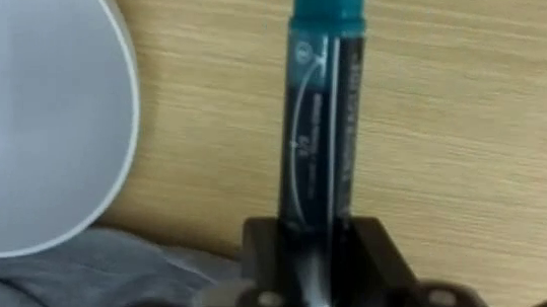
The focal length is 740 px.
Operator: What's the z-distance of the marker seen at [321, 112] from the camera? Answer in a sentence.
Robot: It's about 6.0 inches away.
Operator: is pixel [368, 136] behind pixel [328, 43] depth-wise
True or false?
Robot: true
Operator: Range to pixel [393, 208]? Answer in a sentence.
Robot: It's roughly 16.1 inches from the lens.
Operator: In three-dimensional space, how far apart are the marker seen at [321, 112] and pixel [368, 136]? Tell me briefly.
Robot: roughly 9.5 inches
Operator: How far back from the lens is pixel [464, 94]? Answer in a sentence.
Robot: Pixel [464, 94] sits about 15.0 inches away.
